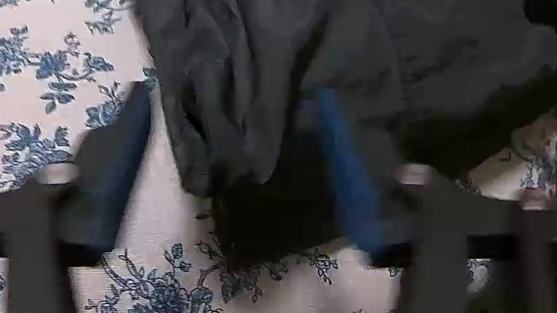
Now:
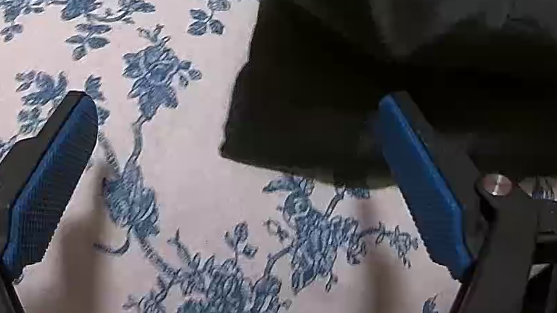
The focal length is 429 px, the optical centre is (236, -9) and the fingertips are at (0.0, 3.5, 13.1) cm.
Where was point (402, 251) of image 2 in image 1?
[322, 270]
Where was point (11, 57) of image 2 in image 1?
out of view
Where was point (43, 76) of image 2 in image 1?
[21, 127]
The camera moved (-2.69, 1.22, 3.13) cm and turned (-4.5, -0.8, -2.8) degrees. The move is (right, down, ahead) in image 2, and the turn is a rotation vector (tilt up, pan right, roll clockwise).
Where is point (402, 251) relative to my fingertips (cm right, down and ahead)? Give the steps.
Same point in image 1: (322, 270)
Lens distortion: too large to triangulate
Depth ≈ 12.3 cm
Right of the camera ≈ 5.9 cm
Down from the camera ≈ 9.2 cm
From the fingertips = (right, down, depth) − fingertips = (5.9, 9.2, 12.3) − (0.0, 3.5, 13.1) = (5.9, 5.7, -0.8) cm
Between the fingers? no
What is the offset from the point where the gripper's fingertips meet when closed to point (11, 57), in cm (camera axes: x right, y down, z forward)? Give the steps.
Same point in image 1: out of view, so can't triangulate
Depth ≈ 15.6 cm
Right of the camera ≈ -9.2 cm
Down from the camera ≈ 2.7 cm
From the fingertips = (right, down, depth) − fingertips = (-9.2, 2.7, 15.6) − (0.0, 3.5, 13.1) = (-9.2, -0.8, 2.5) cm
Between the fingers? no
